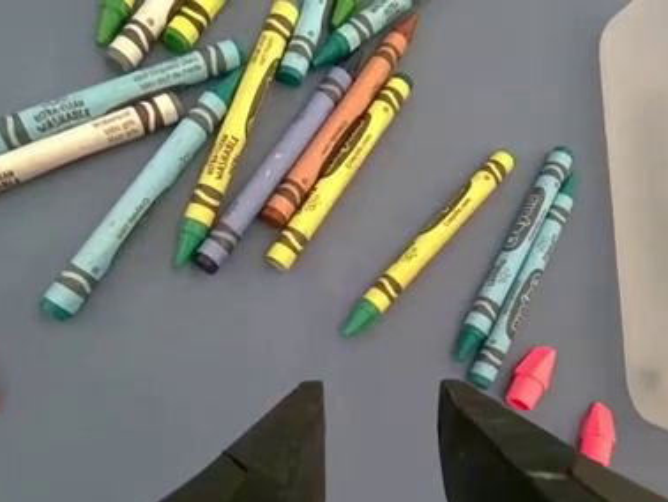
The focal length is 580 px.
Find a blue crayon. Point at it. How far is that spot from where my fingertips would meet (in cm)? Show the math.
Where the fingertips would meet: pixel (388, 412), depth ≈ 10.9 cm
Blue crayon: pixel (479, 320), depth ≈ 20.2 cm
Ahead = object depth - fingertip depth = 20.2 - 10.9 = 9.3 cm
Right of the fingertips ≈ 4.1 cm
Down from the fingertips ≈ -1.6 cm
Total distance = √(ahead² + right² + down²) = √(9.3² + 4.1² + (-1.6)²) = 10.3 cm
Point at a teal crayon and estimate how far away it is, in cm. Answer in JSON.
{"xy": [68, 112], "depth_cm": 15.9}
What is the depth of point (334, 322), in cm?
19.1
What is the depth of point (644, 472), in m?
0.233
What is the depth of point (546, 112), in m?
0.223
